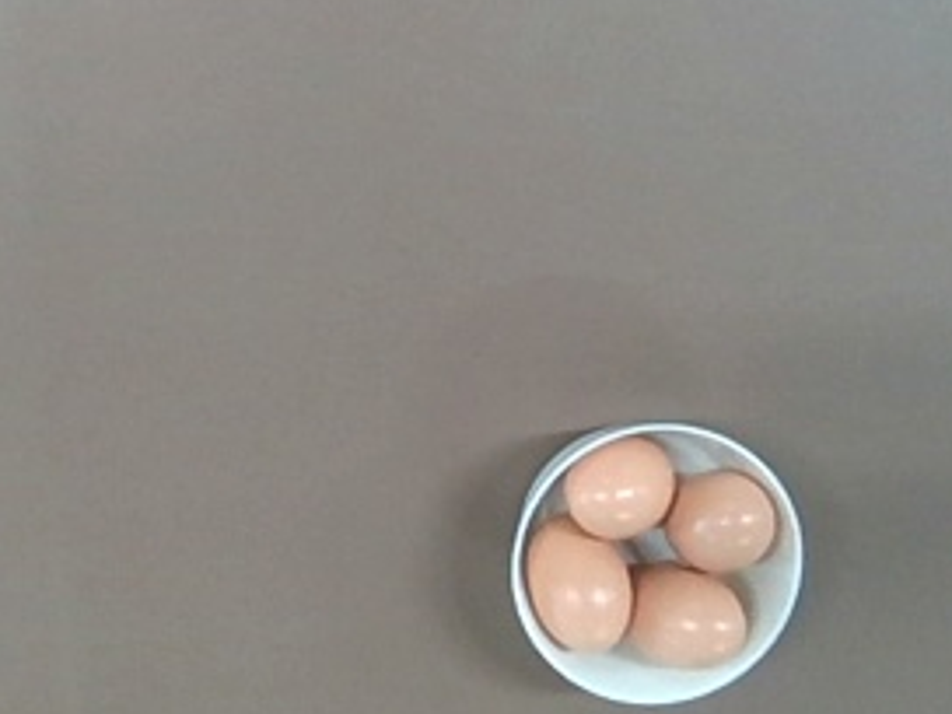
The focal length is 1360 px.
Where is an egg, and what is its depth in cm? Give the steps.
Position in the image: (572, 575)
Endpoints: (579, 530), (579, 649)
Span in pixels = 649 - 530 = 119 px
Physical span ≈ 4.8 cm
Distance from the camera = focal length · physical span / span in pixels = 1360 · 4.8 / 119 = 54.9 cm
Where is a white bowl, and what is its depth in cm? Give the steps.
Position in the image: (768, 586)
Endpoints: (658, 425), (658, 705)
Span in pixels = 705 - 425 = 280 px
Physical span ≈ 11.4 cm
Distance from the camera = focal length · physical span / span in pixels = 1360 · 11.4 / 280 = 55.4 cm
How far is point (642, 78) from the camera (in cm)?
56.5
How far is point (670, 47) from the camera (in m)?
0.564
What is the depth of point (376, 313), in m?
0.577
